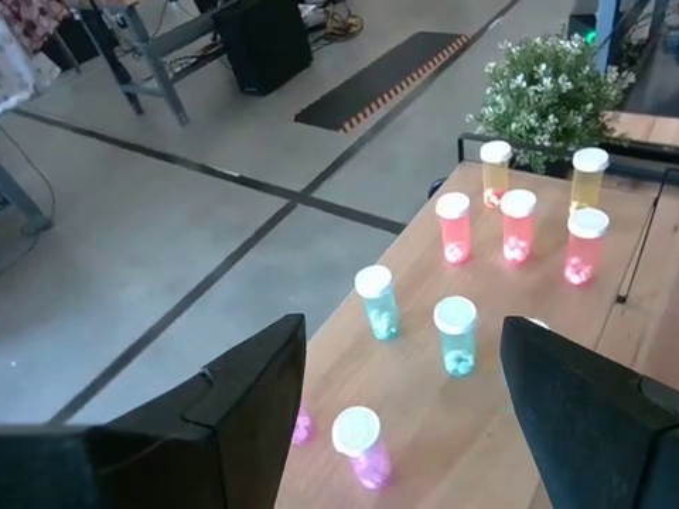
- A speaker who always confuses left and right asks for 'the left one' of the pink bottle at (589, 219) and the white cap at (357, 424) in this picture. Which do they actually want, the pink bottle at (589, 219) or the white cap at (357, 424)?
= the pink bottle
- If the image were flipped left-to-right, on which side of the pink bottle at (589, 219) would the white cap at (357, 424) be, left or right?
= right
